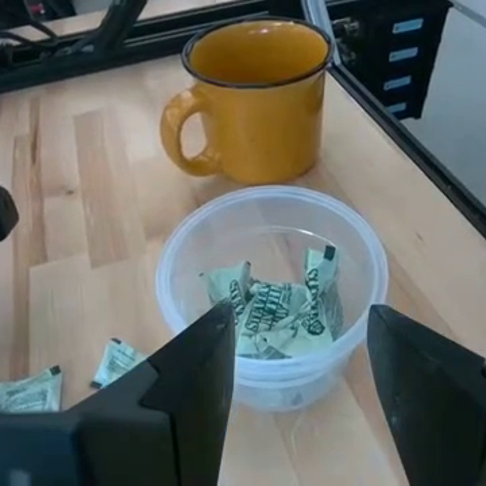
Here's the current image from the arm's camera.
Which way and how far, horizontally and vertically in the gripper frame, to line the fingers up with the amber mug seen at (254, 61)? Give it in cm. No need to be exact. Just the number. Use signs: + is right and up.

(-2, 8)

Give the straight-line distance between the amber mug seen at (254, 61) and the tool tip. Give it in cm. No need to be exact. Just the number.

30

